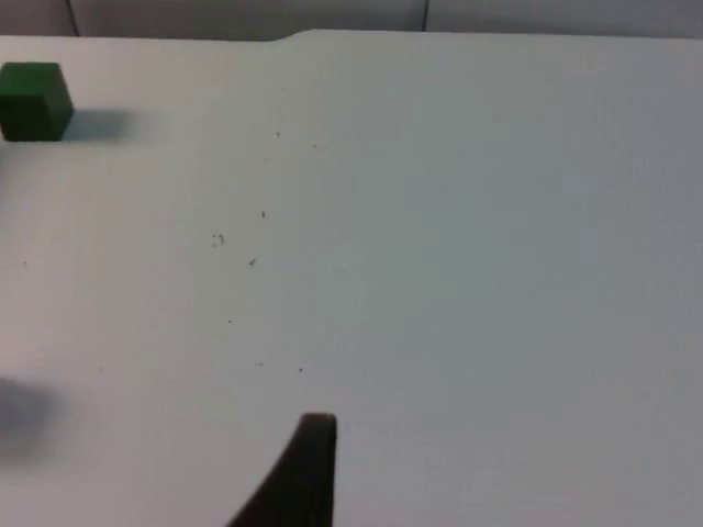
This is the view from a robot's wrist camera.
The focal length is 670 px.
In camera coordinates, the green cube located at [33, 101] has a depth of 579 millimeters.
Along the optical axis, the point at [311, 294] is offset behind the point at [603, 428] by 67 millimeters.
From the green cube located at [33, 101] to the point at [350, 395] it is 382 millimeters.
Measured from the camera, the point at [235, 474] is 403 millimeters away.
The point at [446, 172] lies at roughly 592 millimeters from the camera.
